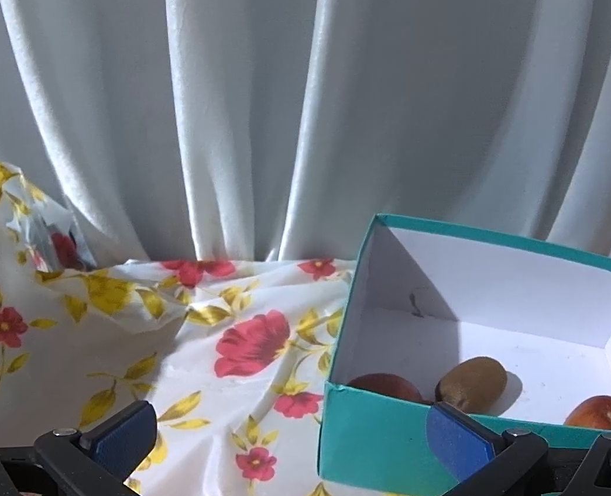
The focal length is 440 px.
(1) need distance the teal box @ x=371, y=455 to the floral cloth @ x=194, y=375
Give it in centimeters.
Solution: About 18.1 cm
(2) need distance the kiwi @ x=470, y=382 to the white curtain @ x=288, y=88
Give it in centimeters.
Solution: About 30.7 cm
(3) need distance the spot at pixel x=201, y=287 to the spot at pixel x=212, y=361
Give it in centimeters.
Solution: About 10.3 cm
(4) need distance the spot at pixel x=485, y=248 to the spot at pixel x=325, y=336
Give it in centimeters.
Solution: About 17.0 cm
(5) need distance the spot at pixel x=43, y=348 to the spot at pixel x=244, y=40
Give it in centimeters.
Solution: About 32.3 cm
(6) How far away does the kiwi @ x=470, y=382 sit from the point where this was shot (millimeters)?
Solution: About 315 mm
